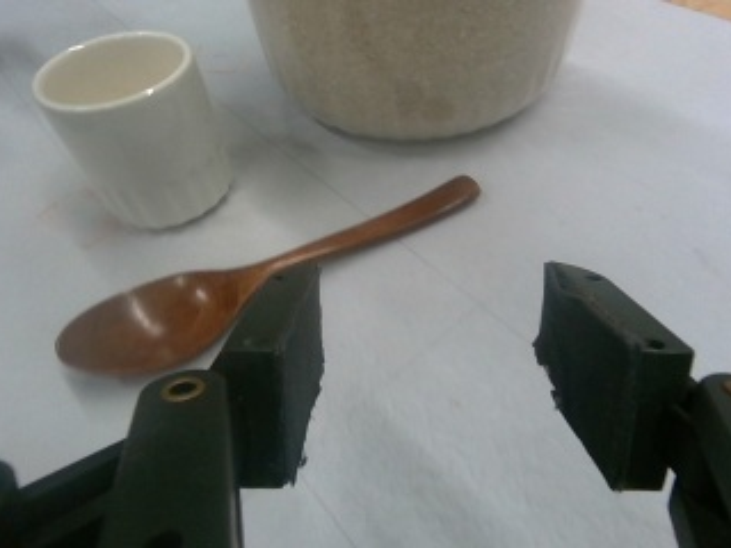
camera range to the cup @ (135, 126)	19.6 cm
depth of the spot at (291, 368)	7.8 cm
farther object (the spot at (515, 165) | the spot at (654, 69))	the spot at (654, 69)
